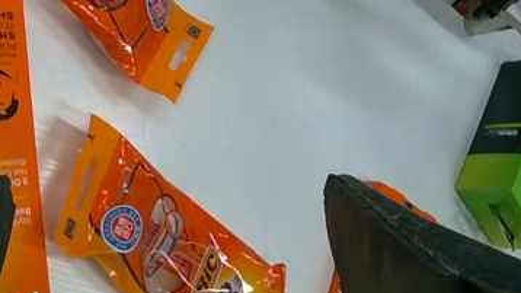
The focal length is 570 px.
(1) Would a person facing the camera need to reach to their left to get the orange packet @ 154,40?
Solution: no
(2) The orange packet @ 154,40 gets reached by a sideways scan starting at the image centre if the scan goes which way, left or right?
Solution: left
